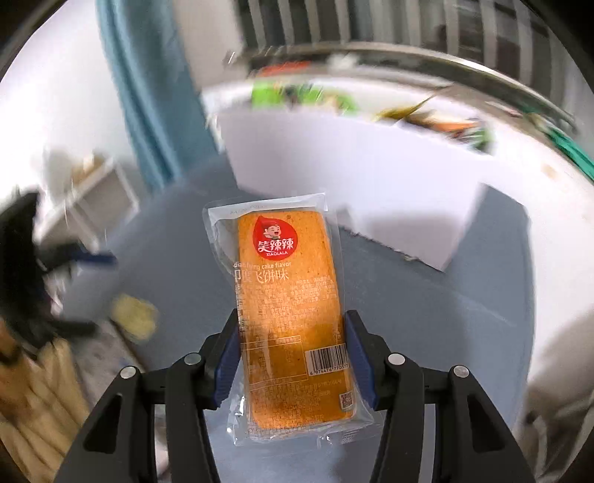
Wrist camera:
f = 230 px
- Camera-to-spot at (x=172, y=324) range? Use centimetres.
= 19.8
- Give me the direct distance from the spot at (x=211, y=373) to the spot at (x=408, y=242). Use centimetres.
= 17.7
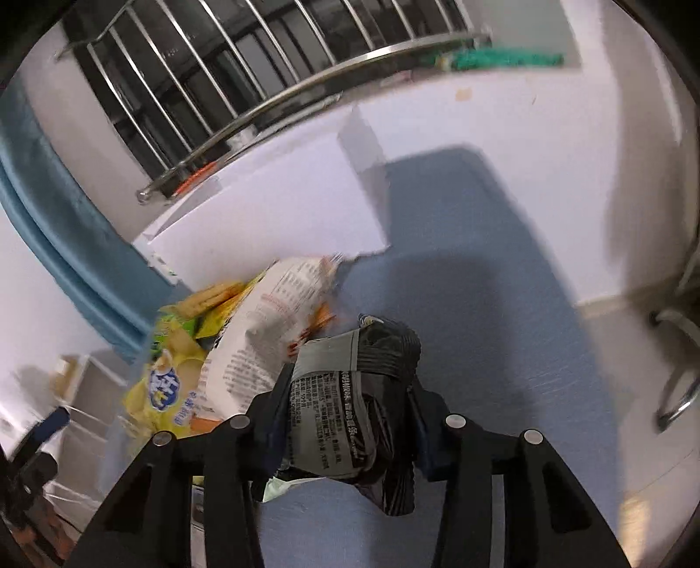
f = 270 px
- Camera-to-spot at (x=301, y=197) range? Use centimetres.
= 21.4
- Give me the direct distance from the spot at (x=223, y=122) to the spot at (x=301, y=197). Use centimetres.
= 86.1
